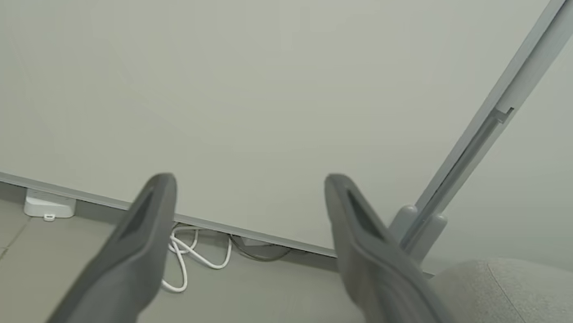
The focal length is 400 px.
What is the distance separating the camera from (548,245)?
978 mm

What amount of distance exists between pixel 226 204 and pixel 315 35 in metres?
0.372

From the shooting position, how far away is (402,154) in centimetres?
79.9

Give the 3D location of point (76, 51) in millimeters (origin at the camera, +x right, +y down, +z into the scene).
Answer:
(-338, -177, 618)

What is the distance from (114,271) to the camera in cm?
7.7

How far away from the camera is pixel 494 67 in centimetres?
72.4

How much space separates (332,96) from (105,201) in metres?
0.484

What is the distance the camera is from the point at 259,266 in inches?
34.92

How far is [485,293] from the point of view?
54.6cm

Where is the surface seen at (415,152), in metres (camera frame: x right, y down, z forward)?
(0.255, -0.018, 0.799)

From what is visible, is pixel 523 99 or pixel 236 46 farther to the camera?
pixel 523 99

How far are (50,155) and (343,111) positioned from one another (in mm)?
545

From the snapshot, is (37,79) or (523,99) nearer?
(37,79)

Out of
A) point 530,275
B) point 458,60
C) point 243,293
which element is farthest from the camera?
point 243,293

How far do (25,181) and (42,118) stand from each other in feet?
0.474

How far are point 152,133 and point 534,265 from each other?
65.8 cm

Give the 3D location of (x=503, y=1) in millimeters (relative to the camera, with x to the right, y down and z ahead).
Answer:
(360, -266, 665)

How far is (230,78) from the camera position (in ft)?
2.215

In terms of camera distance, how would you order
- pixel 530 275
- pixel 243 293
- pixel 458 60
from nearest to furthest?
pixel 530 275 < pixel 458 60 < pixel 243 293

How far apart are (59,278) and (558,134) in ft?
3.227

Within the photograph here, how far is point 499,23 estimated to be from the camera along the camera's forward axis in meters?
0.684

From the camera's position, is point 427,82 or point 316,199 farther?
point 316,199

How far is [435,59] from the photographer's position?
27.70 inches
